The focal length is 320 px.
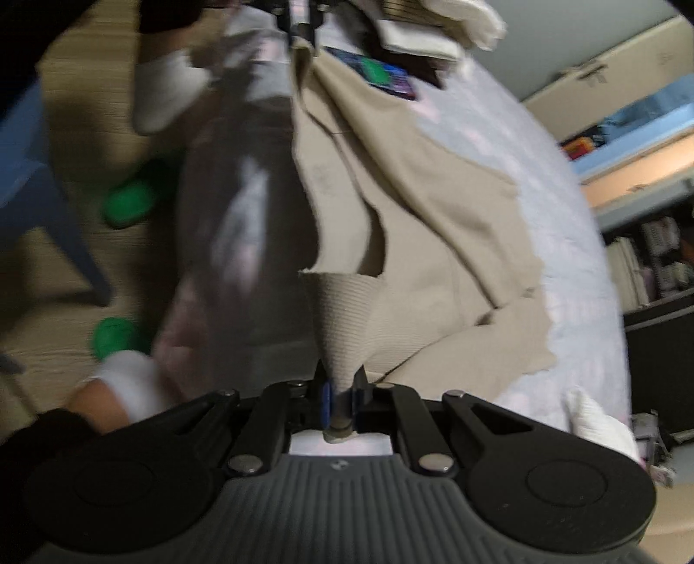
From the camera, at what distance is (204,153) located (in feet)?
1.205

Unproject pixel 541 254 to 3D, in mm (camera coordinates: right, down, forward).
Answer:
(406, -77, 576)

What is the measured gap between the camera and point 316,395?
0.317 feet

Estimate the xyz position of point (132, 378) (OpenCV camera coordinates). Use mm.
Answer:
(-214, 87, 267)

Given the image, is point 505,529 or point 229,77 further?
point 229,77

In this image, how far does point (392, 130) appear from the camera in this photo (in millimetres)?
334

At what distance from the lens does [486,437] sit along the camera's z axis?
6.1cm

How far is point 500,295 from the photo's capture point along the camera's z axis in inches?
15.08

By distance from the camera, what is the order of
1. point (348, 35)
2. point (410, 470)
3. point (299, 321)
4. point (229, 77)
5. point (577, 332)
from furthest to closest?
1. point (577, 332)
2. point (348, 35)
3. point (229, 77)
4. point (299, 321)
5. point (410, 470)

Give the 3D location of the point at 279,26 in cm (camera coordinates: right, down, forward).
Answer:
(-5.9, -24.1, 21.5)

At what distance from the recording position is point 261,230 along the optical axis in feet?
0.826

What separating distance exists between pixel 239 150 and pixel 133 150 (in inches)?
23.34

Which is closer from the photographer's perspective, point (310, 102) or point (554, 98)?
point (310, 102)

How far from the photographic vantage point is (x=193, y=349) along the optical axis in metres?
0.277

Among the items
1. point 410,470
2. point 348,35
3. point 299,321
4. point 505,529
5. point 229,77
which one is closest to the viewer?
point 505,529

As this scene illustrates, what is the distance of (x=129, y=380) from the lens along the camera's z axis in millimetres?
262

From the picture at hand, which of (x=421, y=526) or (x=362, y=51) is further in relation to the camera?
(x=362, y=51)

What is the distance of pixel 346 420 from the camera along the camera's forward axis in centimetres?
10.4

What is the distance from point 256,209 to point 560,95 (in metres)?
2.428

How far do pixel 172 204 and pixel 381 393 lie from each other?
74.3 centimetres

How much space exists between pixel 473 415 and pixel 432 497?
3.3 centimetres

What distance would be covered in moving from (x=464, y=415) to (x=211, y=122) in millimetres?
450

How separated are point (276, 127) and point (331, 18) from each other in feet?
1.041
